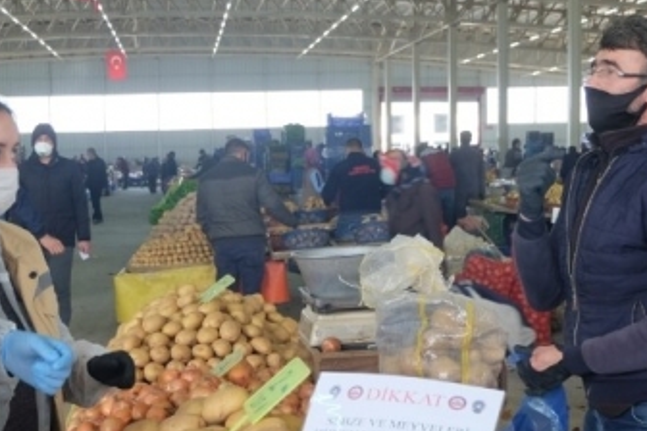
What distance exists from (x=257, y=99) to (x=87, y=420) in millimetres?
40489

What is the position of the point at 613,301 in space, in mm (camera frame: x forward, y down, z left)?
(2348, 199, -655)

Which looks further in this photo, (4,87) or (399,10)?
(4,87)

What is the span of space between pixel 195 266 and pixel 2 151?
238 inches

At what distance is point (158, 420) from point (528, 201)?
1191 millimetres

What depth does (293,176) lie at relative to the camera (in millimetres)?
17089

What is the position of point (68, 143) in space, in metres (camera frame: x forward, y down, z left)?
(42.31, -3.12, 10.95)

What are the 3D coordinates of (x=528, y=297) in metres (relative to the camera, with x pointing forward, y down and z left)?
(2.75, 0.22, -0.55)

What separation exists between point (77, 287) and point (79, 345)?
31.8 feet

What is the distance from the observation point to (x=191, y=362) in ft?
13.2

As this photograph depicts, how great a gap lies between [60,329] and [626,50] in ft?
5.23

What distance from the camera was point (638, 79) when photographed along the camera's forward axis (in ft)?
7.69

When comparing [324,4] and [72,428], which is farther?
[324,4]

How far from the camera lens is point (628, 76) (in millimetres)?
2348

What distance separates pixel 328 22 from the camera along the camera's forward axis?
36.3 meters

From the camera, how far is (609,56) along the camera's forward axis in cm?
238

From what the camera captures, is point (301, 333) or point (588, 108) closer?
point (588, 108)

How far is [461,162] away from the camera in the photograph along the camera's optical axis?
45.4 ft

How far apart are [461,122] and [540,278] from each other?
4324 centimetres

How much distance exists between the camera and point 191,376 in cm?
330

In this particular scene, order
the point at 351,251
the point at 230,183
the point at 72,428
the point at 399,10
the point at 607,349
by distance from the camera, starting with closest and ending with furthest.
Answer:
the point at 607,349 → the point at 72,428 → the point at 351,251 → the point at 230,183 → the point at 399,10

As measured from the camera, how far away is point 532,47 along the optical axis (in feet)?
131

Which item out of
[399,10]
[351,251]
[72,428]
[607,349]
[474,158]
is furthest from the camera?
[399,10]
